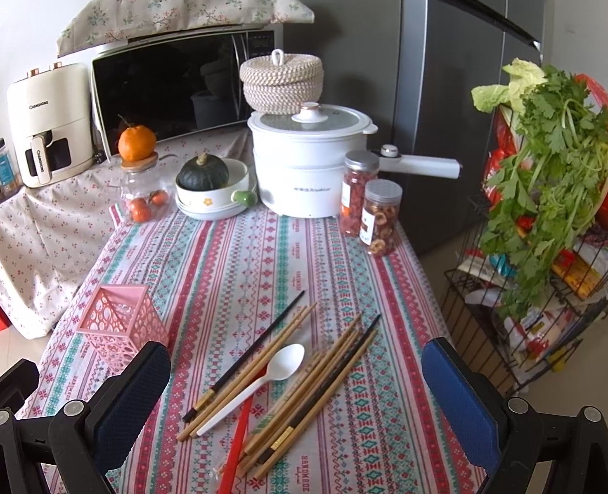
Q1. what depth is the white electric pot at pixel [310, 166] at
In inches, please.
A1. 19.9 inches.

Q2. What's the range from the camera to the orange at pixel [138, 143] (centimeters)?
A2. 50.9 centimeters.

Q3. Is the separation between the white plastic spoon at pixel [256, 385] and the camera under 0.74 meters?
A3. Yes.

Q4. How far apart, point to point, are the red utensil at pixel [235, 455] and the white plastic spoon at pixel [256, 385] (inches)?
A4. 3.3 inches.

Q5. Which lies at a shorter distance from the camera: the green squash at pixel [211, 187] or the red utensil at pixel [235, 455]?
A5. The red utensil.

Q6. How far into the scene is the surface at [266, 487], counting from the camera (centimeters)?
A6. 22.4 centimeters.

